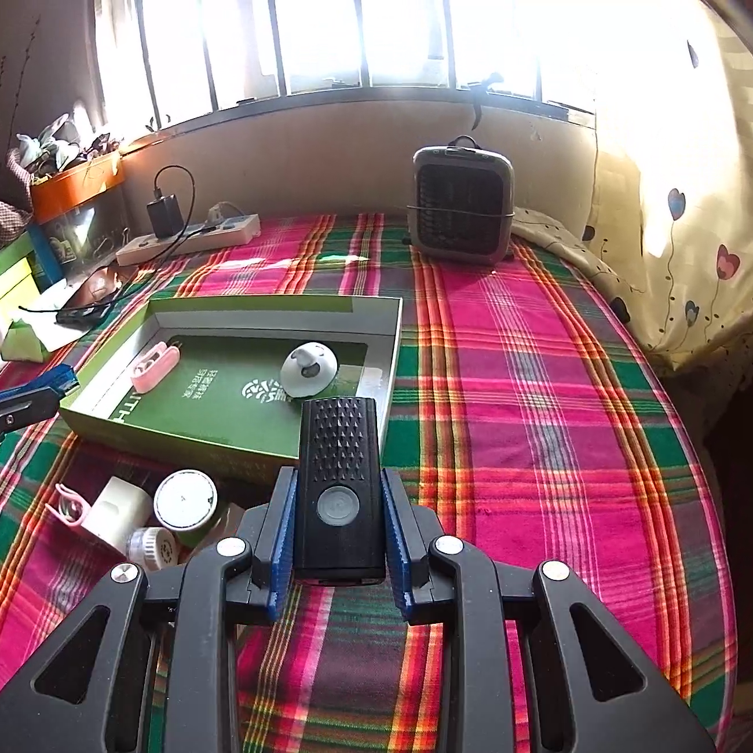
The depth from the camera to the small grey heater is 34 cm.
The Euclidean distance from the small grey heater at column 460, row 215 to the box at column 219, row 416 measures 31 cm.
